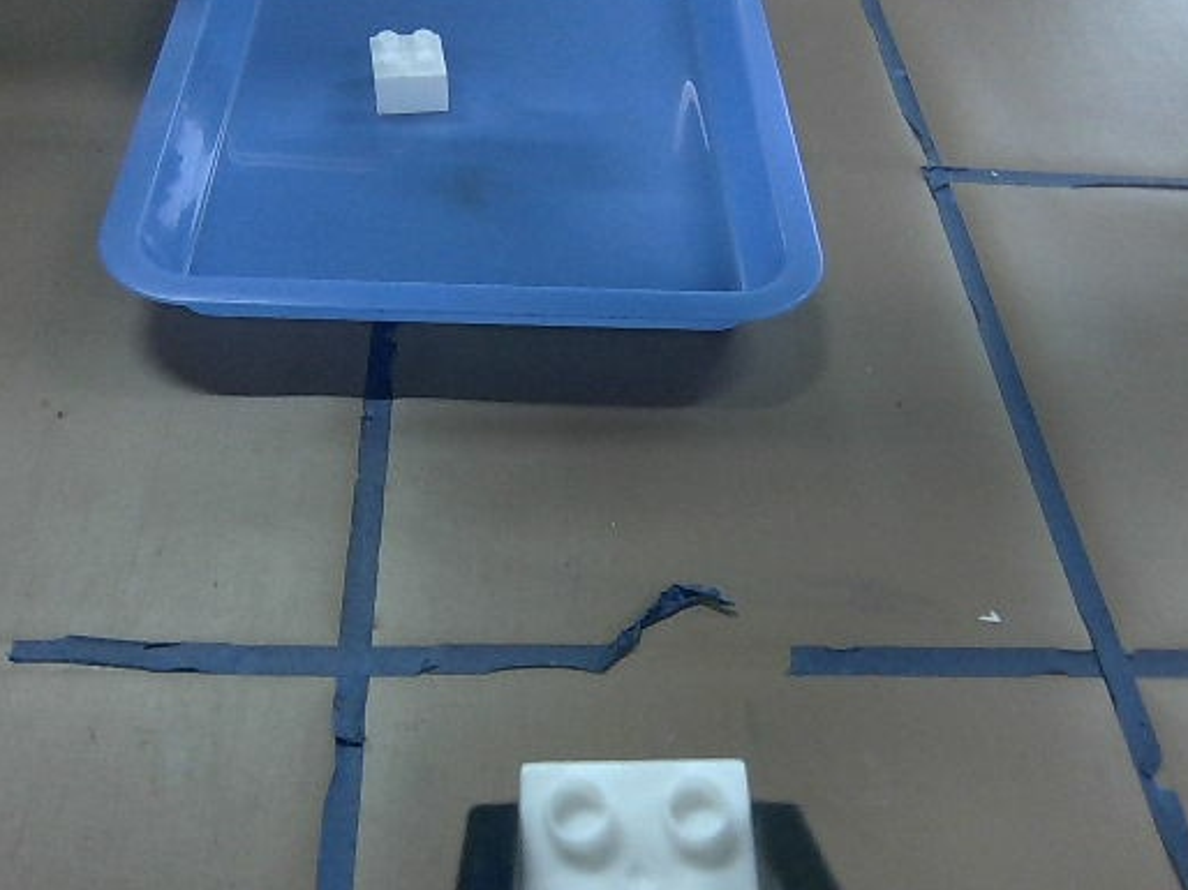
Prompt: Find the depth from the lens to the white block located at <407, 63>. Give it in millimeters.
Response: About 479 mm.

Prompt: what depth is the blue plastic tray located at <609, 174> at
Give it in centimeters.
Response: About 47.2 cm.

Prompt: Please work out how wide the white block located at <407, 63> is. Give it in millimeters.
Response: About 31 mm.

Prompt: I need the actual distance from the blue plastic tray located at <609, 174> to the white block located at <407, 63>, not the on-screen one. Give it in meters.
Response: About 0.103 m.

